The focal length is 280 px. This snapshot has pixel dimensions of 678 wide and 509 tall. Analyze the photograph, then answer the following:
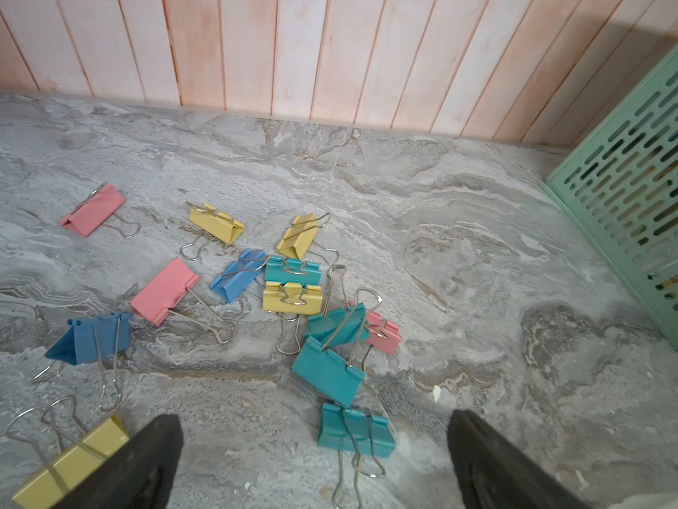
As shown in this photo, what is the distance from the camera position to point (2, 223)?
0.745ft

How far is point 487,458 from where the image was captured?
78 mm

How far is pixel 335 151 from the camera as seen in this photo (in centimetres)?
40.0

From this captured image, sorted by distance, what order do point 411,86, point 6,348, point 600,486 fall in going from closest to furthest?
point 6,348, point 600,486, point 411,86

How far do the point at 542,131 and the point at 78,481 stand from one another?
76.7cm

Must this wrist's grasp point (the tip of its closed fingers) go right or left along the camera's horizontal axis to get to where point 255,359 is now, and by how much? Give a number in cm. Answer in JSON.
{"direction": "left", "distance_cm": 5.8}

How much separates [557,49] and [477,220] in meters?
0.318

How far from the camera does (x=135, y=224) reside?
0.851 ft

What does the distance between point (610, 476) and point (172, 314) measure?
0.367 metres

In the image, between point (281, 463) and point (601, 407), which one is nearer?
point (281, 463)

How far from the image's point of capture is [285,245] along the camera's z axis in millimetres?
277

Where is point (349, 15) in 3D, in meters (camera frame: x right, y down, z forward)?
(0.012, -0.296, 0.387)

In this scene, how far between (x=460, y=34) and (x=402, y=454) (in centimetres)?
50.3

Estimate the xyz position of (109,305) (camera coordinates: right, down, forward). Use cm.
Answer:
(-18.5, 3.9, 21.3)

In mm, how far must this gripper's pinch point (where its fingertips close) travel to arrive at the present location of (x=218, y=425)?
133

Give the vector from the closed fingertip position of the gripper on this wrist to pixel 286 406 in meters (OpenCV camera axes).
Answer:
(-0.031, 0.053, 0.112)

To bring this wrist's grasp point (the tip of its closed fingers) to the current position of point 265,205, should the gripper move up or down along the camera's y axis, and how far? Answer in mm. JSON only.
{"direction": "up", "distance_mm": 103}

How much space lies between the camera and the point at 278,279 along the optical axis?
0.794 ft

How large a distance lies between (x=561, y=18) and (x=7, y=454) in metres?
0.736

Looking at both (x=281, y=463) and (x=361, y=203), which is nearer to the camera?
(x=281, y=463)

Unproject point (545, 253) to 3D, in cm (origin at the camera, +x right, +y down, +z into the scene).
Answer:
(25.3, 0.0, 37.7)

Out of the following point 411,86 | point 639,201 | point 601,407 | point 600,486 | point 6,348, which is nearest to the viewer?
point 6,348

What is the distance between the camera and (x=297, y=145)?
0.389 meters

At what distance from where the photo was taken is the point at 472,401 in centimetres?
24.4

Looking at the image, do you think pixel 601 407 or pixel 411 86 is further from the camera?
pixel 411 86

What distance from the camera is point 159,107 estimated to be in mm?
408

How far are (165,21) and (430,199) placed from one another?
398mm
